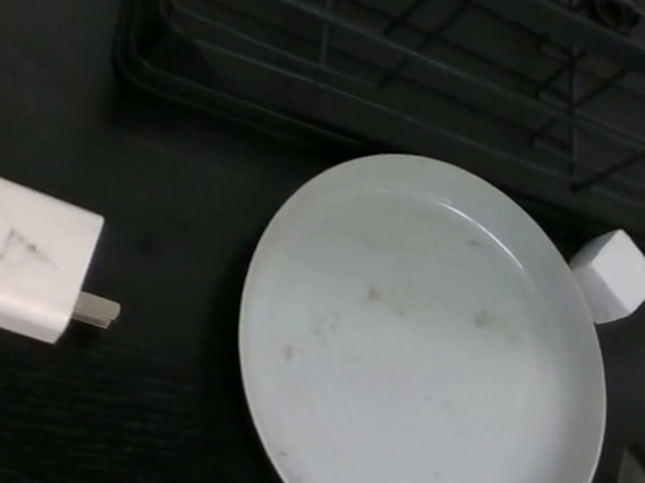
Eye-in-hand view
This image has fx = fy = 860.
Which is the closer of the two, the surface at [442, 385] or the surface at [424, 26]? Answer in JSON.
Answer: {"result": "surface at [442, 385]"}
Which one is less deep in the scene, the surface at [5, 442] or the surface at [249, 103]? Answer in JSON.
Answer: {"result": "surface at [5, 442]"}
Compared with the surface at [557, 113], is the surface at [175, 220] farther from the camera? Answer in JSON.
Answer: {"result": false}
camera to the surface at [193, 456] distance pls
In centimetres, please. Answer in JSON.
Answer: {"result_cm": 35.0}
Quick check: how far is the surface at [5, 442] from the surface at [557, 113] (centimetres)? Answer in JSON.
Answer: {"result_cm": 33.4}
